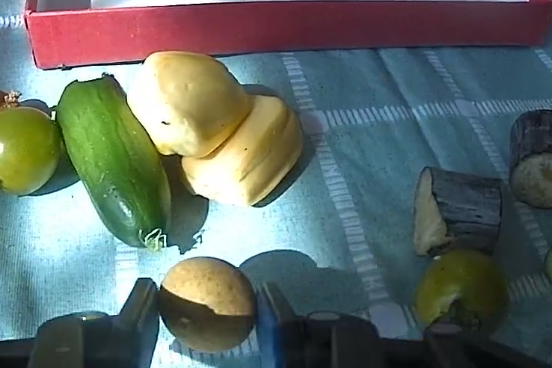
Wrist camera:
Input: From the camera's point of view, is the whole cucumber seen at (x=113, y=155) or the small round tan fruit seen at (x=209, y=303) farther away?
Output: whole cucumber
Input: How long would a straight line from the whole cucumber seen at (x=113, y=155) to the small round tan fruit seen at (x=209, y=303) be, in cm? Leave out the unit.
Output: 7.9
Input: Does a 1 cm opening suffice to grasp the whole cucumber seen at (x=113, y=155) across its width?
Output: no
